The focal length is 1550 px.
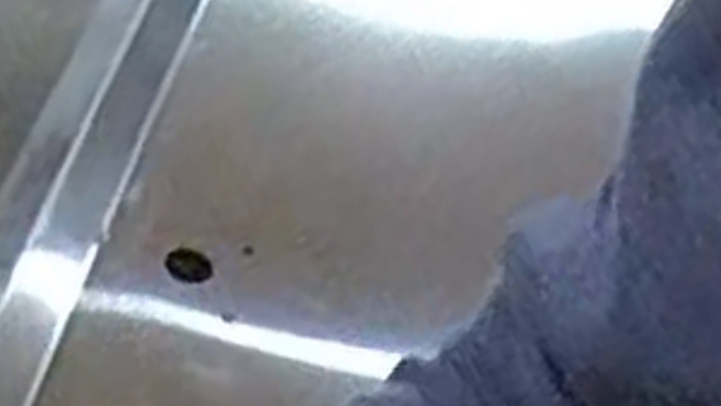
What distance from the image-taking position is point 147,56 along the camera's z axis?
65.3 cm

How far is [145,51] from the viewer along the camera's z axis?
649 mm

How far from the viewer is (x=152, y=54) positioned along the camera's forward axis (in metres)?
0.655

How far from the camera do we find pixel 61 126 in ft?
1.862

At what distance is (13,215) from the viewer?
0.537 metres

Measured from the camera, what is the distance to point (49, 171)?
21.83 inches
